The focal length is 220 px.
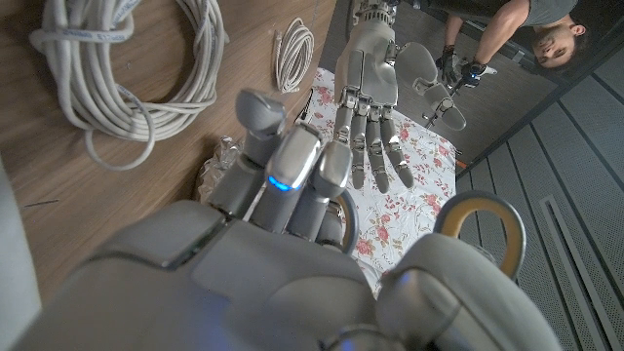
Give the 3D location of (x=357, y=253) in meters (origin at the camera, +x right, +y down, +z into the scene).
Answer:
(0.147, 0.232, 0.768)

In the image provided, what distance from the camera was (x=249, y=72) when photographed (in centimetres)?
40.9

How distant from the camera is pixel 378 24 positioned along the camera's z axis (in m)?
0.29

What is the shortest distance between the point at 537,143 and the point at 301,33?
2044mm

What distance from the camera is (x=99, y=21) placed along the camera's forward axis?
0.14 m

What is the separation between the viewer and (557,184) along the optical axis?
1376mm

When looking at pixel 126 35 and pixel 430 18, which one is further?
pixel 430 18

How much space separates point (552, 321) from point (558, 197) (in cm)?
68.4

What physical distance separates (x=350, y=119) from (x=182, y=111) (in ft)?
0.66

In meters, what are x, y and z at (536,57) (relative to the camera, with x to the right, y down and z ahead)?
(1.459, -0.770, 1.433)

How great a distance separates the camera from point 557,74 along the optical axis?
154.0 centimetres

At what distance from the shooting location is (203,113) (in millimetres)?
333

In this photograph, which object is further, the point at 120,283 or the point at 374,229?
the point at 374,229

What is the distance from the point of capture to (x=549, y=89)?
1610 mm

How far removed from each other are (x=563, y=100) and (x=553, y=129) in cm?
23.2

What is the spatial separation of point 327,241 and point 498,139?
249.1cm

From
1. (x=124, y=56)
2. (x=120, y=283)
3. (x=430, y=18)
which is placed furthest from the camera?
(x=430, y=18)

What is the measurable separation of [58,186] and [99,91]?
0.10 m

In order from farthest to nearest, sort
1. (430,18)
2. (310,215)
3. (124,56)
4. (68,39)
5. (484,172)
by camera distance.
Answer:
(484,172) > (430,18) > (124,56) > (68,39) > (310,215)

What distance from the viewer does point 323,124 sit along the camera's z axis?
1055 mm

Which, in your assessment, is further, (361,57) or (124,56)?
(361,57)

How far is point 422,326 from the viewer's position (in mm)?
46

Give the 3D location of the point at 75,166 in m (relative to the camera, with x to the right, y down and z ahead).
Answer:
(-0.218, -0.014, 0.196)
